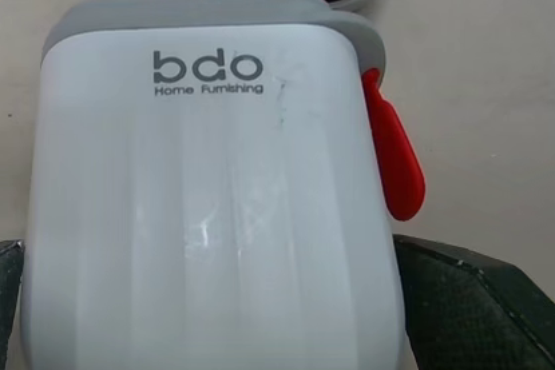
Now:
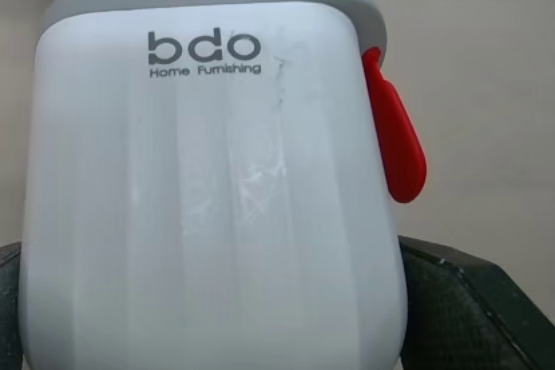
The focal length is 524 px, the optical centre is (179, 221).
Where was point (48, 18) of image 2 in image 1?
moved
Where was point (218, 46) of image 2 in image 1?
moved
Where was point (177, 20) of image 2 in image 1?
moved
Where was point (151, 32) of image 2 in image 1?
moved
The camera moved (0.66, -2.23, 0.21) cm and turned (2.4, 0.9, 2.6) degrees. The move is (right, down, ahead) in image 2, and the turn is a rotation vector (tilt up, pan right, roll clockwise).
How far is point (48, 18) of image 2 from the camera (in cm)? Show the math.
Match in image 1: it moved, so can't triangulate
Depth ≈ 9.9 cm
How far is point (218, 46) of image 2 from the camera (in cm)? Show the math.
Match in image 1: it moved, so can't triangulate
Depth ≈ 8.9 cm
